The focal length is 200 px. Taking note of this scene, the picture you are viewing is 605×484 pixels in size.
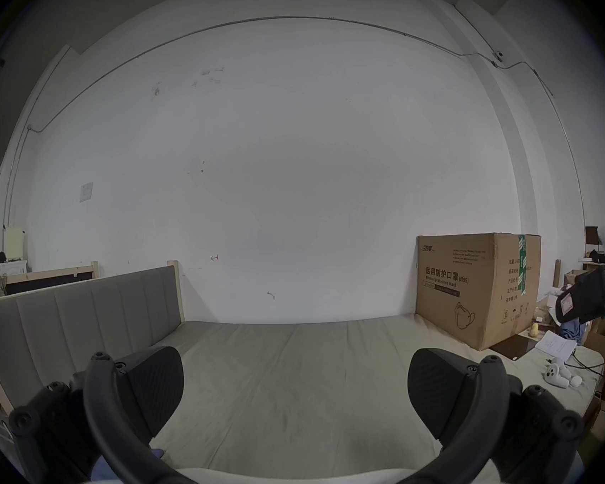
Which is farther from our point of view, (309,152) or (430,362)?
(309,152)

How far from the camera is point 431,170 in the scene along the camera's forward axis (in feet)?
3.857

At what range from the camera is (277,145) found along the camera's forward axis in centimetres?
115.3

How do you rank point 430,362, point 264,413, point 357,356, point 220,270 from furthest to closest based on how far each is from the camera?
point 220,270, point 357,356, point 264,413, point 430,362

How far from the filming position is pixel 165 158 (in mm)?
1121

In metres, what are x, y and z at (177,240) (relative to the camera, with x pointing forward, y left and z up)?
(1.119, 0.782, 0.020)

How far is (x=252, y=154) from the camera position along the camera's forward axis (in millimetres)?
1147

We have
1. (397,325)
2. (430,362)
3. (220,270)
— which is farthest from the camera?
(220,270)

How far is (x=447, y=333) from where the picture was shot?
2.564 feet

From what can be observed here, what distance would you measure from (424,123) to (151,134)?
204.2cm

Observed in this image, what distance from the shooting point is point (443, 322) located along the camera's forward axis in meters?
0.859

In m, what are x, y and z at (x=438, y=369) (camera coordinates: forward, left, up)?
(0.060, -0.057, -0.051)

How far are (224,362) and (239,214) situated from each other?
0.799 m

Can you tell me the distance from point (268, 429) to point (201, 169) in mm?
1337

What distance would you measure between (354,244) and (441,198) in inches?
28.94

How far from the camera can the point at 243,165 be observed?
1.145 meters

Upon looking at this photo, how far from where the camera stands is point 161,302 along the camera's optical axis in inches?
34.39

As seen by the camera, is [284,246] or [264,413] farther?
[284,246]

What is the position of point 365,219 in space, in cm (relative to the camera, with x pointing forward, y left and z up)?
(116.7, -37.7, 13.4)

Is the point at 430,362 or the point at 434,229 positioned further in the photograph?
the point at 434,229

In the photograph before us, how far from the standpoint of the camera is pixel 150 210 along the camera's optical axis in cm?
111.1

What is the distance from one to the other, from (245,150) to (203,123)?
1.355ft

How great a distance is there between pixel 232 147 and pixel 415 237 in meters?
1.291
